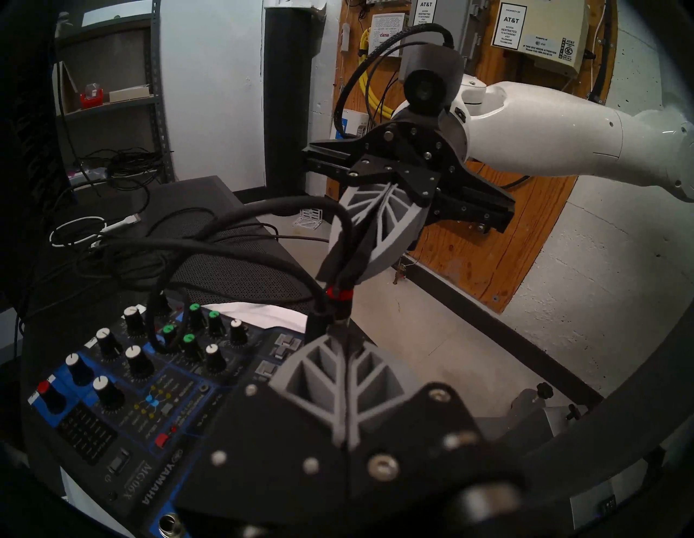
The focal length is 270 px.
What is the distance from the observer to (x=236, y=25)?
48.04 inches

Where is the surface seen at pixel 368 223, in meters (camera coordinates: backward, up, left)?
(-0.160, 0.026, -0.014)

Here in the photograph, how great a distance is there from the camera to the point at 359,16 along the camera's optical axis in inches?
39.69

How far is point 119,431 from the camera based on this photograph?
4.42 inches

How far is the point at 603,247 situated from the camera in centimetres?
69.6

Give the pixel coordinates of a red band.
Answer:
(341,295)

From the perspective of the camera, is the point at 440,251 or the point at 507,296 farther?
the point at 440,251

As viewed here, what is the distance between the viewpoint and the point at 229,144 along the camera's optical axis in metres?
1.597

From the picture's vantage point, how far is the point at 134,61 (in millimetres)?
1006

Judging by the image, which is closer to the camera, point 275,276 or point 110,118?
point 275,276

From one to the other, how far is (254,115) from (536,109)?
176.8 cm

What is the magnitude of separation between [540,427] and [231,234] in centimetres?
75.8

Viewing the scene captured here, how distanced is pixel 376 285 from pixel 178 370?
4.018 feet

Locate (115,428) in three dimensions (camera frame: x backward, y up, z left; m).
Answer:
(-0.113, -0.088, 0.125)

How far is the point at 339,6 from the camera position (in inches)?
43.46

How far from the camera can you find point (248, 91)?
1.487m

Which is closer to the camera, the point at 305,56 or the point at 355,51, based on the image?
the point at 355,51

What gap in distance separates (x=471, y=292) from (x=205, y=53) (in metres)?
1.847
